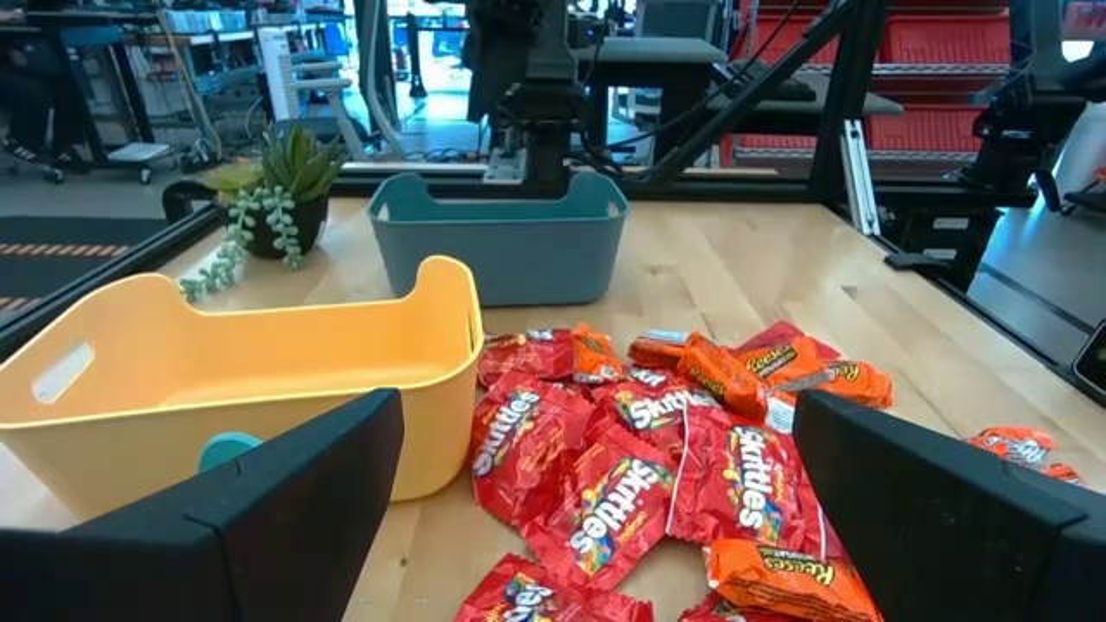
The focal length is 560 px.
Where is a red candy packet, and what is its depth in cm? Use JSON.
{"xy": [597, 529], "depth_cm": 25.3}
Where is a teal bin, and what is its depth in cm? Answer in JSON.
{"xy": [536, 247], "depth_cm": 42.5}
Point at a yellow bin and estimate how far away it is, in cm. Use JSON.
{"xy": [147, 374], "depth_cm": 32.2}
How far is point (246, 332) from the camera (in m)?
0.343
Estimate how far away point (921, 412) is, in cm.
34.9
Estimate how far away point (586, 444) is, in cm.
29.1
